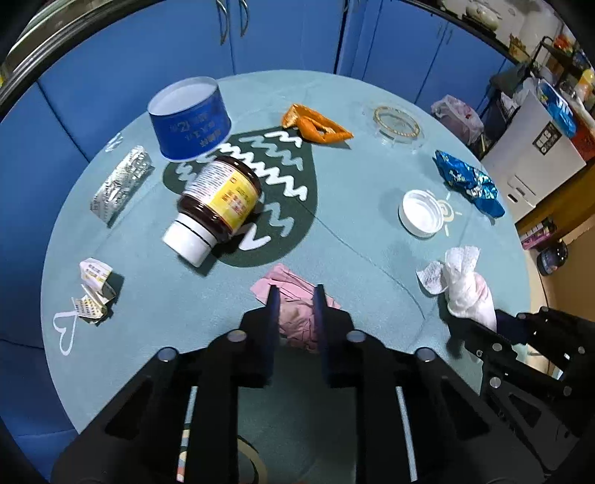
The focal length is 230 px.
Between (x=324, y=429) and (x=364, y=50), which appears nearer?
(x=324, y=429)

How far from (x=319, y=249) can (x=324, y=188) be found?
5.4cm

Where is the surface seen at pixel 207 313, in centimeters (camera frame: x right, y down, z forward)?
(-5.8, 4.9, 13.6)

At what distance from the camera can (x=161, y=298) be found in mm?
138

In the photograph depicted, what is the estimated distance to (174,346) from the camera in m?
0.124

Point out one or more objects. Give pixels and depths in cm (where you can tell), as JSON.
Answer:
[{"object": "blue paper cup", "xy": [189, 117], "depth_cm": 15.7}, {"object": "brown pill bottle", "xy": [218, 205], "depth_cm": 12.6}, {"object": "round teal table", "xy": [372, 268], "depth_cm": 15.4}, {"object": "pink crumpled paper", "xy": [297, 317], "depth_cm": 12.9}, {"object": "clear glass ashtray", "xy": [396, 123]}, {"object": "silver blister pack", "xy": [121, 184], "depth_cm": 15.3}]

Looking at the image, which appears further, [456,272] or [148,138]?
[148,138]

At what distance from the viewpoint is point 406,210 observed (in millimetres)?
166

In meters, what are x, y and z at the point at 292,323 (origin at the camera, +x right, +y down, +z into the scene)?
(-0.002, 0.049, 0.128)

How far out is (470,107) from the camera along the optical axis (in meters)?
0.910

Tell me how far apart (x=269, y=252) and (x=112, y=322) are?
13.7cm

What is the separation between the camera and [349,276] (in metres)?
0.151

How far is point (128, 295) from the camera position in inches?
5.33

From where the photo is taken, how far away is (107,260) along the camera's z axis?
0.145 m

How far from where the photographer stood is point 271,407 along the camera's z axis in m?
0.112

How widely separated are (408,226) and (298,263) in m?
0.091

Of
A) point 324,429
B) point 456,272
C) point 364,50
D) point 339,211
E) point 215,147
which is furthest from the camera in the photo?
point 364,50

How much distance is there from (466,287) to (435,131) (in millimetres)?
215
